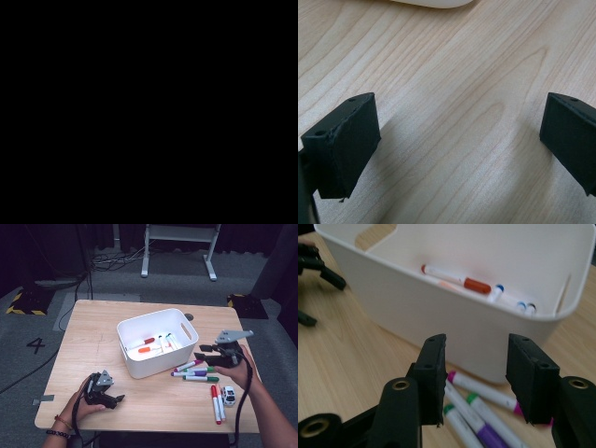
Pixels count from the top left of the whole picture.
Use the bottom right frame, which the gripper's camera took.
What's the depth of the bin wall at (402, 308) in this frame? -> approx. 21.6 centimeters
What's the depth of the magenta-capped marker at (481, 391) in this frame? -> approx. 24.5 centimeters
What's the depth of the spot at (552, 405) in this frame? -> approx. 7.2 centimeters
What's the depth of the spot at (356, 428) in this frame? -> approx. 6.3 centimeters
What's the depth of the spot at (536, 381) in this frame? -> approx. 7.1 centimeters
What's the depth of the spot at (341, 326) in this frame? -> approx. 32.2 centimeters
